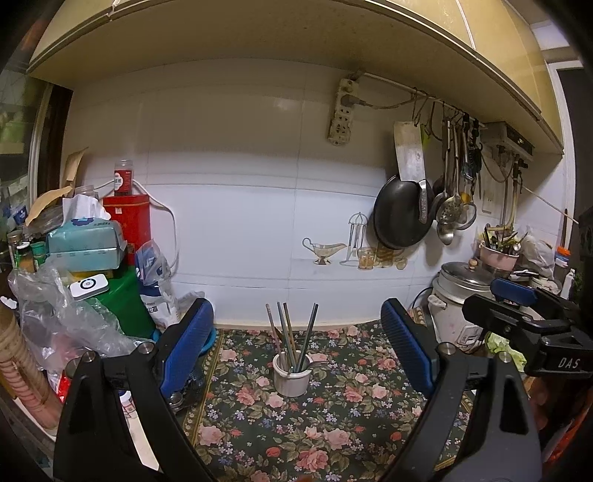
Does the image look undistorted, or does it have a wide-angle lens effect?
It has a wide-angle lens effect, with the straight edges of the cabinets appearing curved.
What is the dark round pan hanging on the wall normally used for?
It is normally used for frying or stir-frying food.
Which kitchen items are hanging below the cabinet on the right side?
A dark pan, ladles and other metal cooking utensils are hanging there.
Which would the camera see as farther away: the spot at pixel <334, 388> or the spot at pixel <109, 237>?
The spot at pixel <334, 388> is farther.
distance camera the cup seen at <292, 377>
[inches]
Depth: 16.9 inches.
